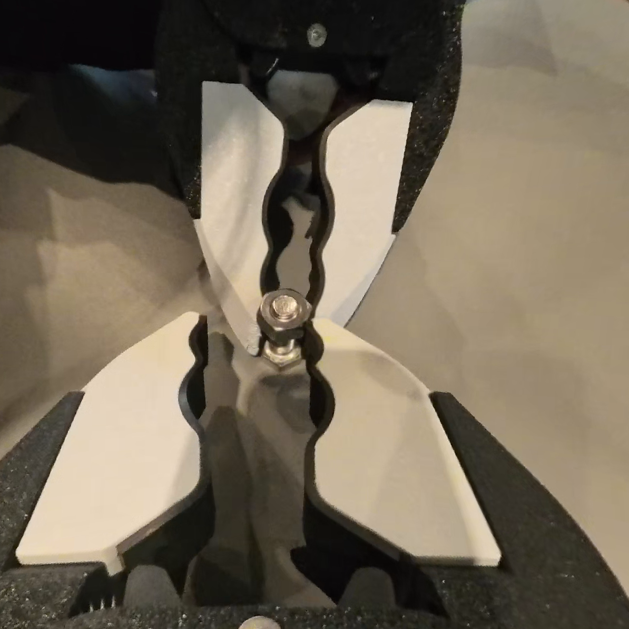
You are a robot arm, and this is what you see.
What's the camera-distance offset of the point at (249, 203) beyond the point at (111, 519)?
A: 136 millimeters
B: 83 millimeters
B: 83 millimeters
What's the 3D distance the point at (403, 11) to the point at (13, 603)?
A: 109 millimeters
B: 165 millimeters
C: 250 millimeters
B: 165 millimeters
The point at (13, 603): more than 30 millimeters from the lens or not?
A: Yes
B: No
A: Yes
